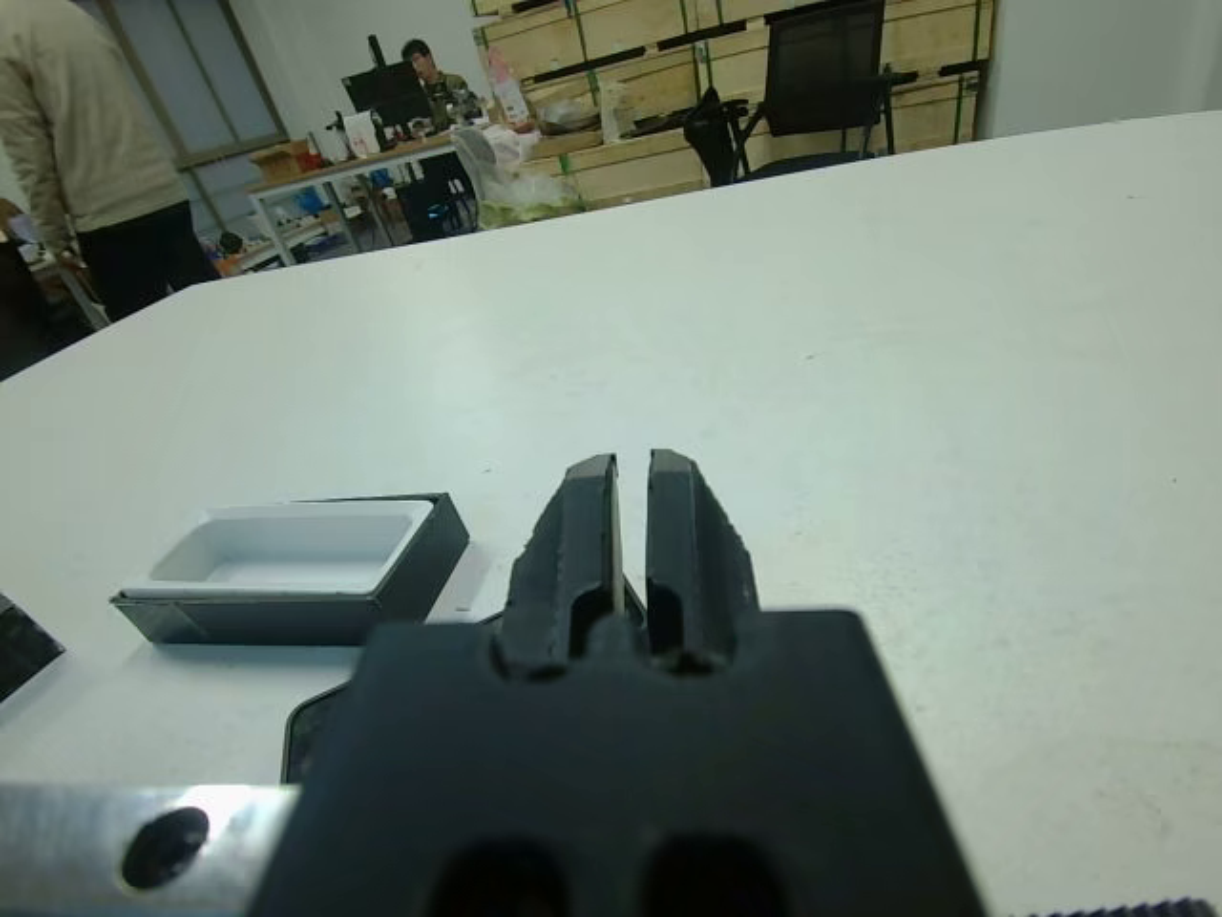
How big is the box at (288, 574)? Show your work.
True span ≈ 10.4 cm
Opposite edges: (124, 585), (453, 565)
Apparent span = √((453 - 124)² + (585 - 565)²) = 330 px
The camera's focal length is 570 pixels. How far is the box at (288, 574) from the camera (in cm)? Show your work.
Distance = focal length × true span / apparent span = 570 × 10.4 / 330 = 18.0 cm
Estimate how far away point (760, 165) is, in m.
2.107
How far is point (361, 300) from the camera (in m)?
0.524
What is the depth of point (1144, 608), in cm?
12.9
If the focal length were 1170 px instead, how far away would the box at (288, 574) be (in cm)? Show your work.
Distance = focal length × true span / apparent span = 1170 × 10.4 / 330 = 36.9 cm
